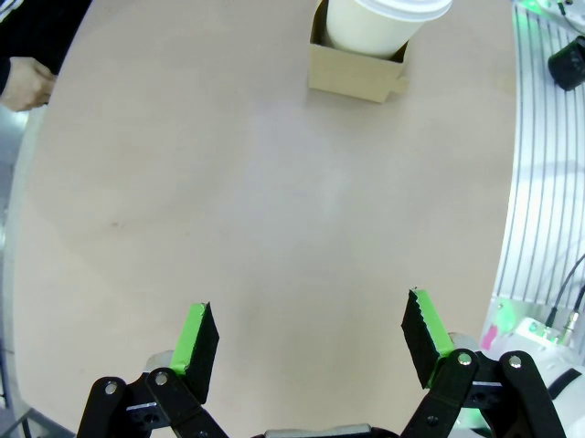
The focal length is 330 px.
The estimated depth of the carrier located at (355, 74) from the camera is 28.0cm.
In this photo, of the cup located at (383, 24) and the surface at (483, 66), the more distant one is the surface at (483, 66).
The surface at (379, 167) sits 33.3cm from the camera.
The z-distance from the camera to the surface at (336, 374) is 33.3cm.
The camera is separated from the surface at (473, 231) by 32.8cm.
